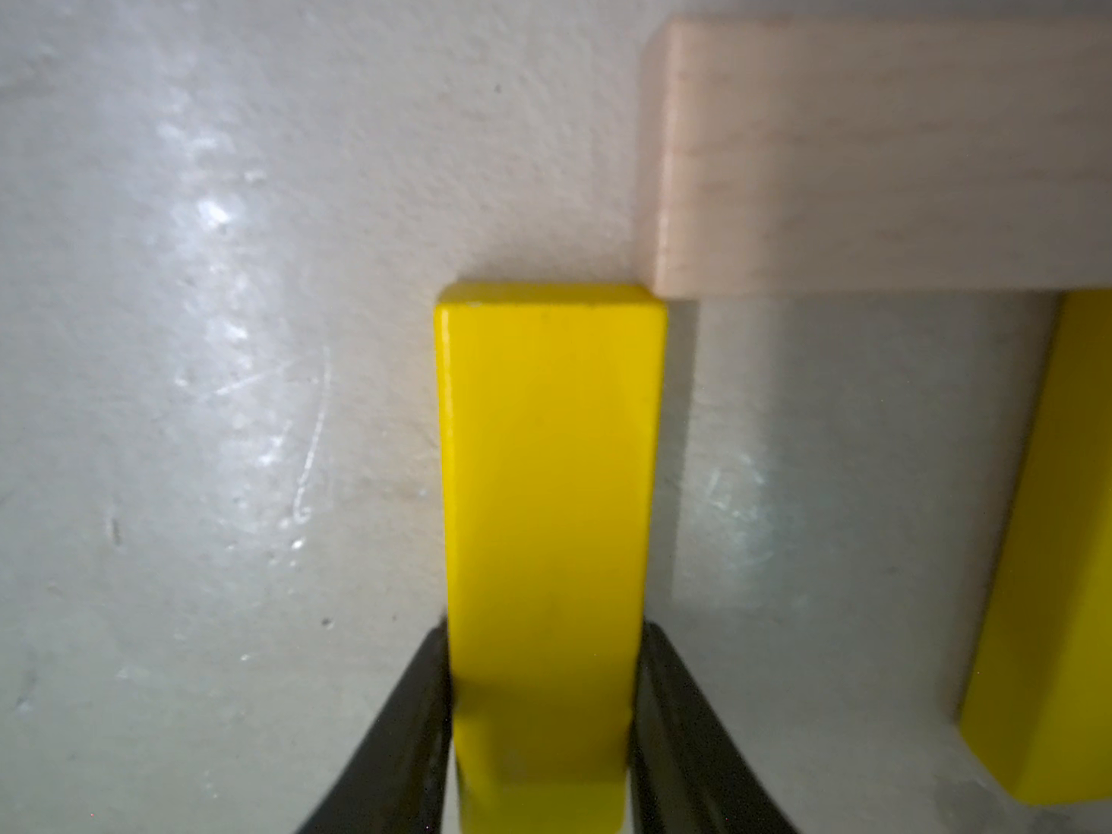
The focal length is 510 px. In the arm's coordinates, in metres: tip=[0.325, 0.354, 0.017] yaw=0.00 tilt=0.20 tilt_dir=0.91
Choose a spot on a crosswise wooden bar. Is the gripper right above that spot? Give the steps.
Crosswise wooden bar: at (967, 159)
Going straight down, the gripper lands at: (547, 666)
Gap right in the image ≈ 0.050 m
Gap up in the image ≈ 0.082 m
Image right, in the arm's axes = (cos(yaw), sin(yaw)) = (cos(0.00), sin(0.00)) = (1.000, 0.000)
Image up, in the arm's axes = (-sin(yaw), cos(yaw)) = (0.000, 1.000)
Move = gap right × image right + gap up × image up = 0.050 × (1.000, 0.000) + 0.082 × (0.000, 1.000) = (0.050, 0.082) m
Goal = tip + move = (0.325, 0.354) + (0.050, 0.082) = (0.375, 0.436) m
Distance to move = √(0.050² + 0.082²) = 0.096 m
Lined up (within 0.02 m)? 0.096 ≥ 0.02, so no
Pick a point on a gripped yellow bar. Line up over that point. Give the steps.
Gripped yellow bar: at (547, 458)
Going straight down, the gripper lands at: (547, 666)
Gap right in the image ≈ -0.002 m
Gap up in the image ≈ 0.046 m
Image right, in the arm's axes = (cos(yaw), sin(yaw)) = (cos(0.00), sin(0.00)) = (1.000, 0.000)
Image up, in the arm's axes = (-sin(yaw), cos(yaw)) = (0.000, 1.000)
Move = gap right × image right + gap up × image up = -0.002 × (1.000, 0.000) + 0.046 × (0.000, 1.000) = (-0.002, 0.046) m
Goal = tip + move = (0.325, 0.354) + (-0.002, 0.046) = (0.323, 0.400) m
Distance to move = √((-0.002)² + 0.046²) = 0.046 m
Already lined up (within 0.02 m)? 0.046 ≥ 0.02, so no
